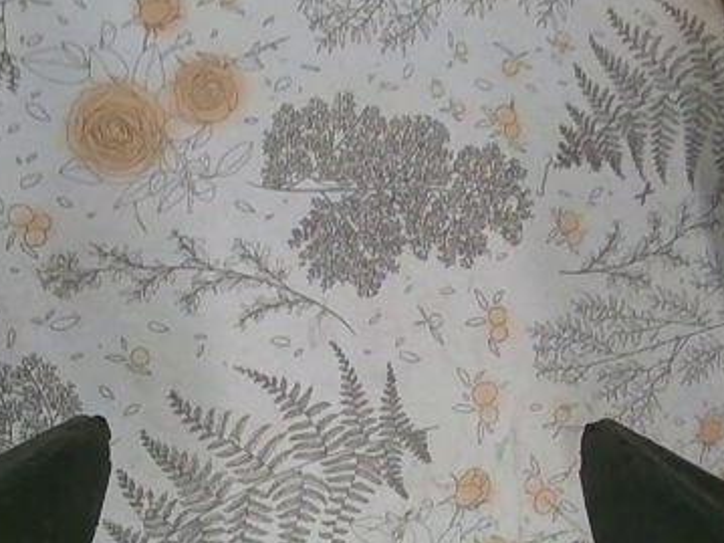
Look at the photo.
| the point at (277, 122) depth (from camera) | 35 centimeters |
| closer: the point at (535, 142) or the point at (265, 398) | The point at (265, 398) |
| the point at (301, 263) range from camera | 34 centimeters |
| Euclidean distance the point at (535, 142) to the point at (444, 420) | 14 centimeters |
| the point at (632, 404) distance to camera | 39 centimeters |
